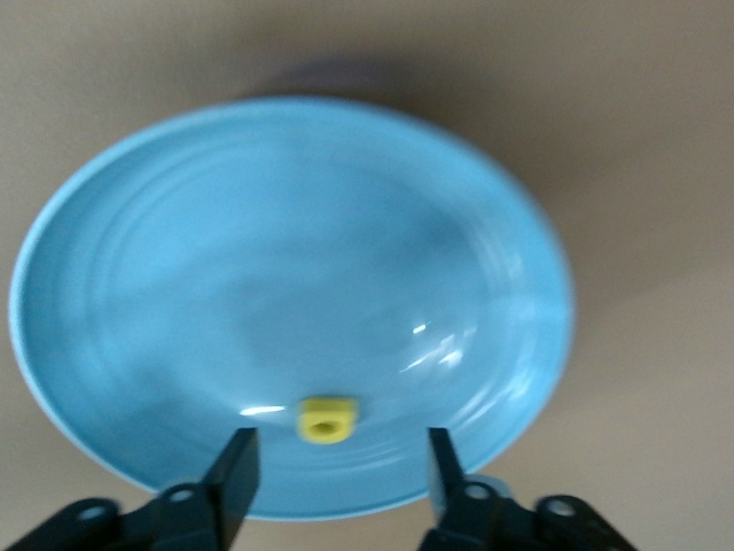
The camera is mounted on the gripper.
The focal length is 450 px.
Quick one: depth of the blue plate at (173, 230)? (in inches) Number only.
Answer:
6.0
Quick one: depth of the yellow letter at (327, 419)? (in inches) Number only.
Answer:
7.9
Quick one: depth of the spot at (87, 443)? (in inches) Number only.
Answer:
6.9
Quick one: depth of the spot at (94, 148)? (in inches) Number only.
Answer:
5.7
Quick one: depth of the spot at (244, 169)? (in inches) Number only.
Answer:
5.6
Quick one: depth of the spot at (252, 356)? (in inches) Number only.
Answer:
7.3
